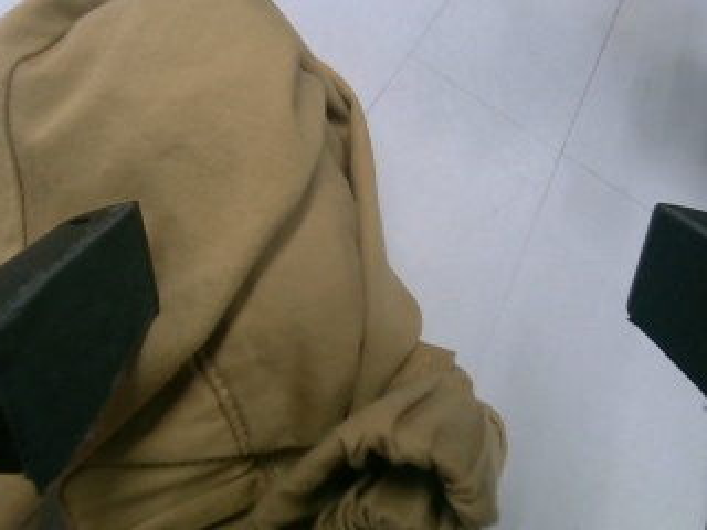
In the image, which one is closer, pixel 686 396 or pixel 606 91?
pixel 686 396

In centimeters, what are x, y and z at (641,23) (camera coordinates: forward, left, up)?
(30.4, -18.7, 15.7)

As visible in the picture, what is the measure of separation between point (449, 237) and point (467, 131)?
0.06 meters

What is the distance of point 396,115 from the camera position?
22.3cm

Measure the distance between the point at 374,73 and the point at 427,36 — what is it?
4.4 cm

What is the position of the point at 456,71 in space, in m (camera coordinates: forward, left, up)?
(0.245, -0.053, 0.099)

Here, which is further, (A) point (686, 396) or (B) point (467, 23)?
(B) point (467, 23)

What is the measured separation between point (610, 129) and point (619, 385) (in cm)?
14.3

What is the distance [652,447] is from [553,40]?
8.75 inches

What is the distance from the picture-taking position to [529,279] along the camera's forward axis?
20.8 cm

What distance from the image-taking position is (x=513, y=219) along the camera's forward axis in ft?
0.72

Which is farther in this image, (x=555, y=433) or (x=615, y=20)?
(x=615, y=20)

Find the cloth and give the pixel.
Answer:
(228, 246)

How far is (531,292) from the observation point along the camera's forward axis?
0.21 m

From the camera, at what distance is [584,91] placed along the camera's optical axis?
266 millimetres

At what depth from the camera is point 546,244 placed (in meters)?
0.22

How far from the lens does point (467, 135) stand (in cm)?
23.1

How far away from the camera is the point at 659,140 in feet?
0.88
